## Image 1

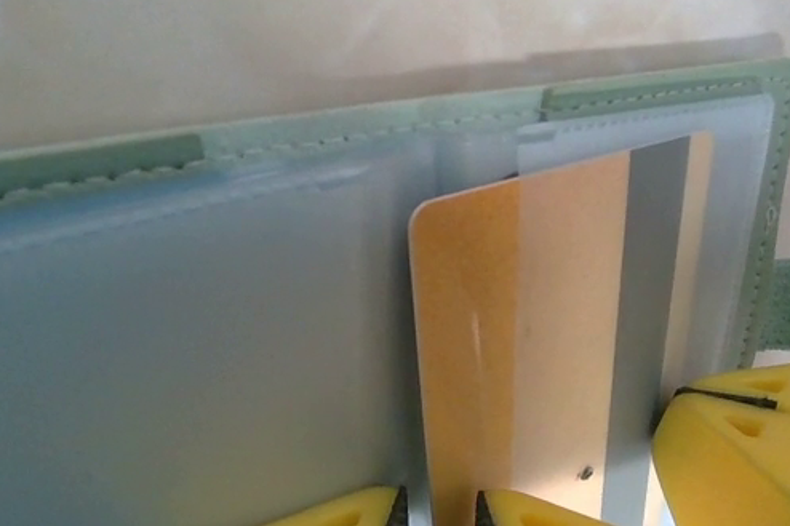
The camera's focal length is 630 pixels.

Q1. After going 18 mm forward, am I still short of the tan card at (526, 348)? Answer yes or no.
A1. No

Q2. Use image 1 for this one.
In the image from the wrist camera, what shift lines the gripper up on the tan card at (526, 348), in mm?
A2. 12 mm to the right, 25 mm up

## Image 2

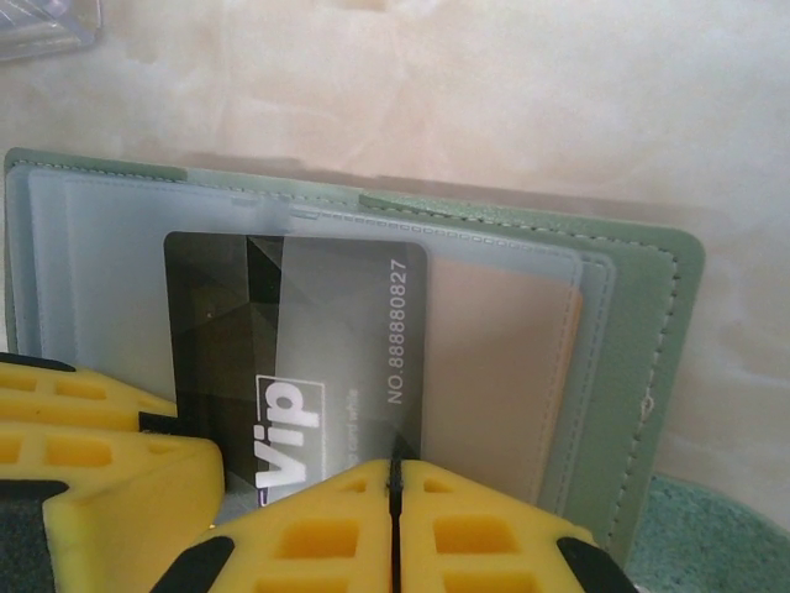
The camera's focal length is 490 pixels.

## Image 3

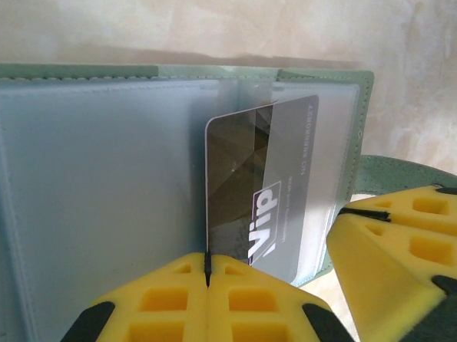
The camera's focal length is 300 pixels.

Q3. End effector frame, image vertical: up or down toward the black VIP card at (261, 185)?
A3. Up

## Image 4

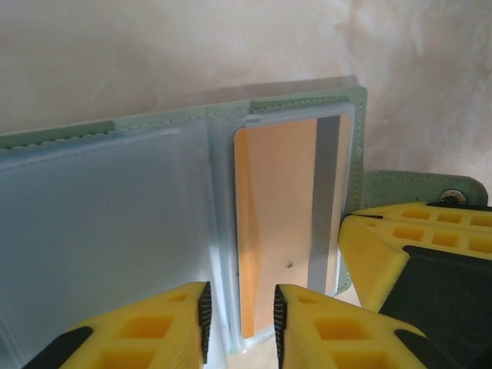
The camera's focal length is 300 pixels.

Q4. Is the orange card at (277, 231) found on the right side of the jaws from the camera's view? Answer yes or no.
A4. Yes

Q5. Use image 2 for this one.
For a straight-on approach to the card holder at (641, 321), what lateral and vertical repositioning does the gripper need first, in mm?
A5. 38 mm to the right, 36 mm up

